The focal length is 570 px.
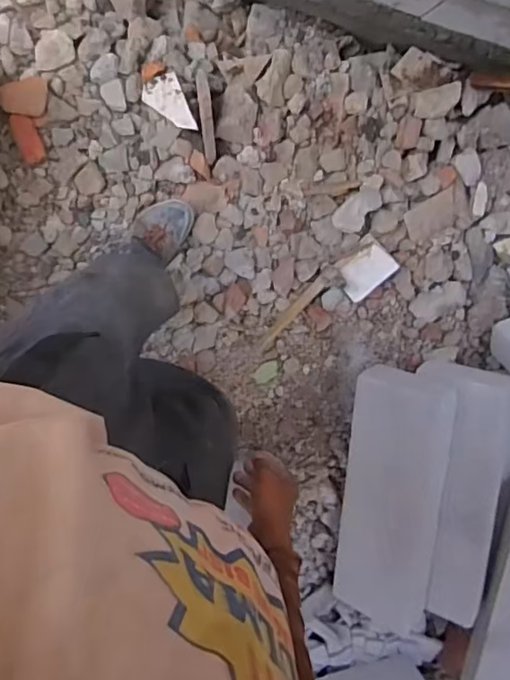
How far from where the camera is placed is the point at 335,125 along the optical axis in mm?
1380

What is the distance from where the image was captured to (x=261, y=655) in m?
0.293

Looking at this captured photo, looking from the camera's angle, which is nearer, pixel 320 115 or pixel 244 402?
pixel 320 115

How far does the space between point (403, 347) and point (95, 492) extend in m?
1.334

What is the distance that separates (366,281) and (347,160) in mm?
313

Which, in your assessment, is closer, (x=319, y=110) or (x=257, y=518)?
(x=257, y=518)

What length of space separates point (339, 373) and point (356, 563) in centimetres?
51.4

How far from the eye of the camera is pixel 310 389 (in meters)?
1.531

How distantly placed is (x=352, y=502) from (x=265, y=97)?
3.444 ft

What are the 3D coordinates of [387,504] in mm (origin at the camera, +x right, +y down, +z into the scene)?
(338, 414, 1531)

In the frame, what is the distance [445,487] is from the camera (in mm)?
1481

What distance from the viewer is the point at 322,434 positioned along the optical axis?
1561 millimetres

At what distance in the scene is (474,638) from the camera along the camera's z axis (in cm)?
164.2

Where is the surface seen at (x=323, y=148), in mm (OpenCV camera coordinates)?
(171, -481, 1392)

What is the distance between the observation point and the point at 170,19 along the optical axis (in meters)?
1.351

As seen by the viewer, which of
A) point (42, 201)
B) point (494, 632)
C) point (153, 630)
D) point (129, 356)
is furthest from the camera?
point (494, 632)

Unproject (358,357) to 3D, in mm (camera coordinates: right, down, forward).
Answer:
(272, 39, 1528)

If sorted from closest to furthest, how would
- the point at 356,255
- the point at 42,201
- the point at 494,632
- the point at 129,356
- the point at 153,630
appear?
the point at 153,630, the point at 129,356, the point at 42,201, the point at 356,255, the point at 494,632

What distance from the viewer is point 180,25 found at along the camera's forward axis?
4.405 feet

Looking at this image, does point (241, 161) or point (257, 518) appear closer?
point (257, 518)

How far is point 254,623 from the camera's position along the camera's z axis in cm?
30.3

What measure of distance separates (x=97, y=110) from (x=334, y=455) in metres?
1.049

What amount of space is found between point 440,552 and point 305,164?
105.7 cm
